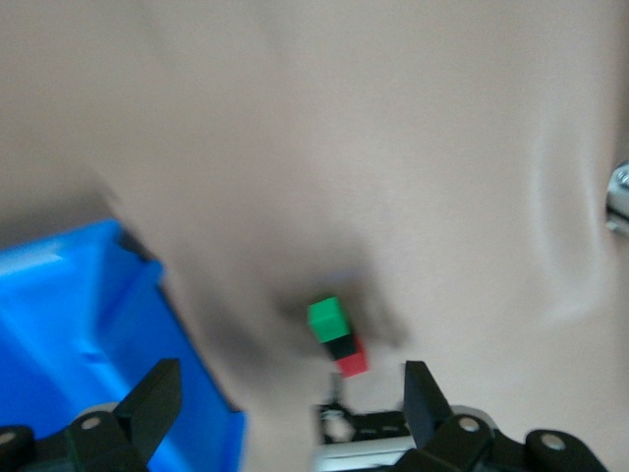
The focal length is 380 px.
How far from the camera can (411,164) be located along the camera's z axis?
1.183 feet

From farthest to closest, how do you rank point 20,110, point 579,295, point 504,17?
point 579,295, point 20,110, point 504,17

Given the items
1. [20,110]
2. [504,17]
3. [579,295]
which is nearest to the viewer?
[504,17]

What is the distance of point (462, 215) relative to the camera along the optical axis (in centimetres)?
38.0

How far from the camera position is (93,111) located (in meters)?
0.345

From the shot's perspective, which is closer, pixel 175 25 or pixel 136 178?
pixel 175 25

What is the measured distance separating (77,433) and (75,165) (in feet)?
1.114

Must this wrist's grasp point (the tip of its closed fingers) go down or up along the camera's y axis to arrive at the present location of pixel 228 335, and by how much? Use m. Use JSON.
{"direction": "down", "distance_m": 0.050}

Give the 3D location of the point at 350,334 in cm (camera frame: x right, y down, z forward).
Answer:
(3.4, 9.8, 39.3)

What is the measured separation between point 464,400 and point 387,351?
0.131 meters

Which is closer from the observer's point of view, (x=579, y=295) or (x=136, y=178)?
(x=136, y=178)

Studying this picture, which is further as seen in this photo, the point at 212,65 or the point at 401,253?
the point at 401,253

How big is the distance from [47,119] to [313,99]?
0.245 m

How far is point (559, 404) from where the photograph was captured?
48.4 centimetres

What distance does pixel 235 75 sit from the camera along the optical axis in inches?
13.02

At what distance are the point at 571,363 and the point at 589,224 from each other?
184 mm

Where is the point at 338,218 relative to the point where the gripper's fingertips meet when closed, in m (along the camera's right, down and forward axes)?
(0.032, -0.084, 0.221)

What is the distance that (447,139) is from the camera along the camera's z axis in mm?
349

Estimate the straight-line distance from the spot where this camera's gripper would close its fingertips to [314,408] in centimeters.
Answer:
36.5

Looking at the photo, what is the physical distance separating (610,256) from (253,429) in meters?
0.476

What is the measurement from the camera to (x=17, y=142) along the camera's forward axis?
1.171 feet

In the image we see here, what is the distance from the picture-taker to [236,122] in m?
0.348

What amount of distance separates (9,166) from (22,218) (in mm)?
54

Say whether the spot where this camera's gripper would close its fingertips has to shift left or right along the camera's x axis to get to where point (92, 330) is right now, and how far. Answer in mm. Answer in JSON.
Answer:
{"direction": "left", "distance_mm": 162}

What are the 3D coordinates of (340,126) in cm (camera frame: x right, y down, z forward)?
(2.1, -10.4, 34.8)

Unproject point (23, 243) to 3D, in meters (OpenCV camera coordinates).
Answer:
(-0.313, 0.003, 0.402)

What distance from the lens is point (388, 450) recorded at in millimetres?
298
